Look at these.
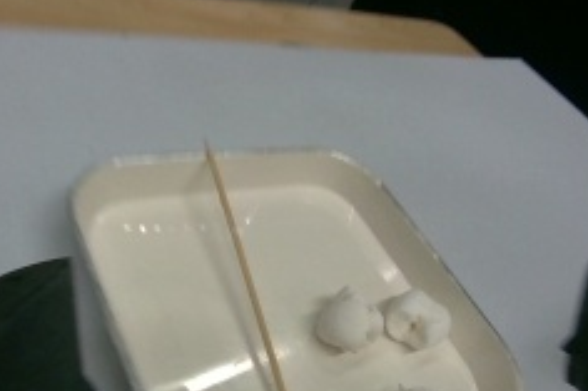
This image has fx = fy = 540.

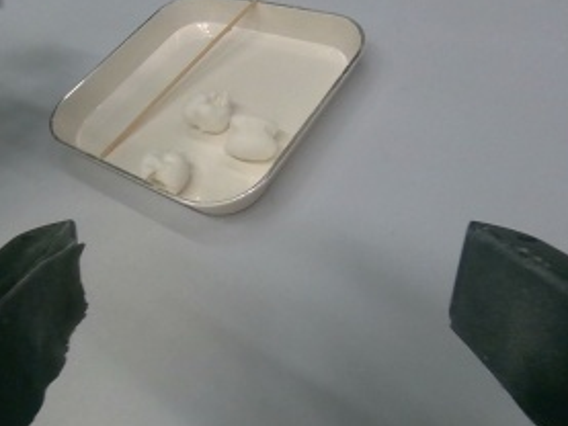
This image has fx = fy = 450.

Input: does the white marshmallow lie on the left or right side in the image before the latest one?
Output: right
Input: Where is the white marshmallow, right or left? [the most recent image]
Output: left
